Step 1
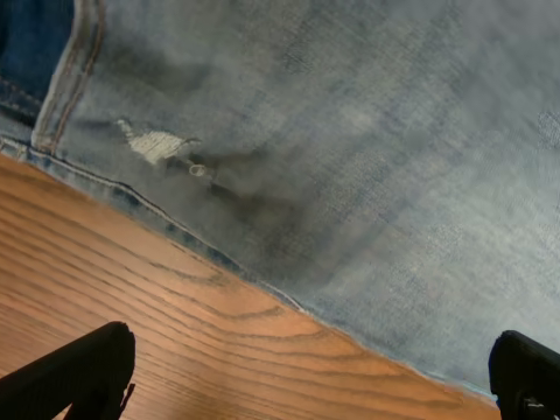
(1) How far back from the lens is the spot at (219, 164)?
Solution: about 19.1 cm
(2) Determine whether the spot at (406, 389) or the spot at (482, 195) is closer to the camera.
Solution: the spot at (482, 195)
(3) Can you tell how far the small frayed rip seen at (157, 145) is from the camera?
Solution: about 18.8 cm
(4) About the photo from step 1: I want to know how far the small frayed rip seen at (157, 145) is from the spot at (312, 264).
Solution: about 10.0 cm
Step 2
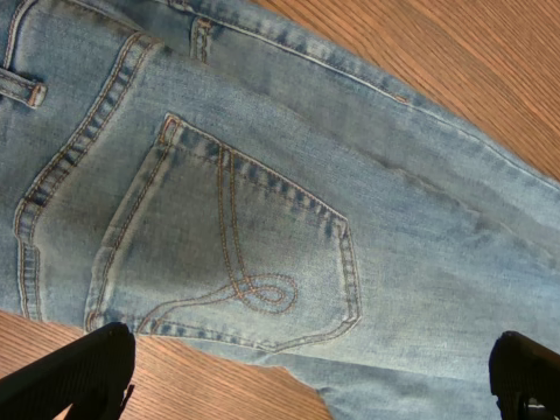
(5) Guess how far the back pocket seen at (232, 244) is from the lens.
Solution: about 26.9 cm
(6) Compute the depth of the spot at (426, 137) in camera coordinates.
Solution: about 27.4 cm
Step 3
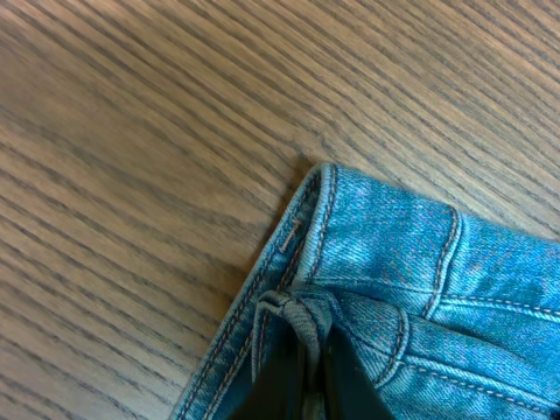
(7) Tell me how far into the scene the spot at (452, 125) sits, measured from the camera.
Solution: about 10.9 cm
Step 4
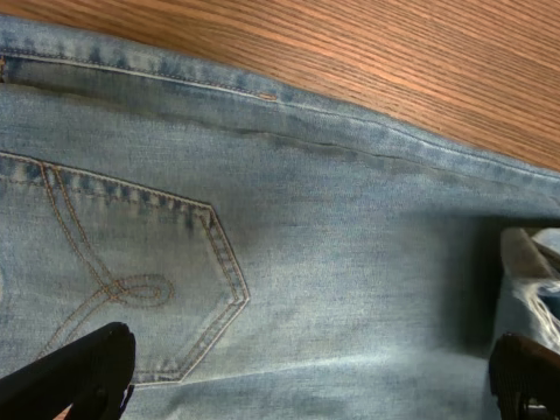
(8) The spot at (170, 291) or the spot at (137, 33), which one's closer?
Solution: the spot at (137, 33)
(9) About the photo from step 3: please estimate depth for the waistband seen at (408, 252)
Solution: about 10.4 cm
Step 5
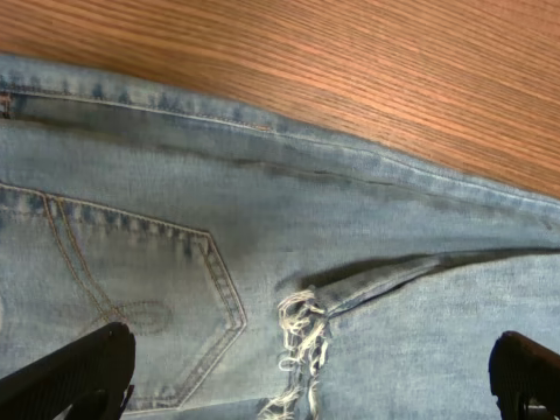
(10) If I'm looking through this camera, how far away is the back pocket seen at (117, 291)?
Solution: about 24.8 cm
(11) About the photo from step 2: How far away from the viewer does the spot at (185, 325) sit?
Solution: about 28.2 cm
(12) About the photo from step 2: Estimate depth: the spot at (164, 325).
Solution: about 28.0 cm
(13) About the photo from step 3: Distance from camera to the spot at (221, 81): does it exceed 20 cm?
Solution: no
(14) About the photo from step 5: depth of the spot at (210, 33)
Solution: about 22.4 cm
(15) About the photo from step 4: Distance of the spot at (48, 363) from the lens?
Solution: about 7.4 cm
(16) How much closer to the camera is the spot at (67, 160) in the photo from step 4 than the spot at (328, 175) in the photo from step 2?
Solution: 4.4 cm
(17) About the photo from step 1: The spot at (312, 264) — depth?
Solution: about 20.7 cm
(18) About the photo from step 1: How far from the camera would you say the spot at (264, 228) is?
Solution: about 20.1 cm
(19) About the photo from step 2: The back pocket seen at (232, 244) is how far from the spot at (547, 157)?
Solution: about 26.2 cm
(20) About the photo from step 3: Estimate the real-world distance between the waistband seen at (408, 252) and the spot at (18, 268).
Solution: about 10.8 cm
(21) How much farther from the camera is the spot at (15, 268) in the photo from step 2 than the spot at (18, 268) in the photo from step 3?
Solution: 14.8 cm
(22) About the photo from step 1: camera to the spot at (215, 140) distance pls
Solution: about 18.7 cm
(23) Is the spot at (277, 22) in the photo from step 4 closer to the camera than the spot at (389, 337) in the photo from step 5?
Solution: yes
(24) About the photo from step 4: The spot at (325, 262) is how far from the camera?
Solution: about 25.7 cm
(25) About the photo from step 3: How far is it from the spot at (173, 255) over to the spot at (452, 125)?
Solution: about 9.0 cm
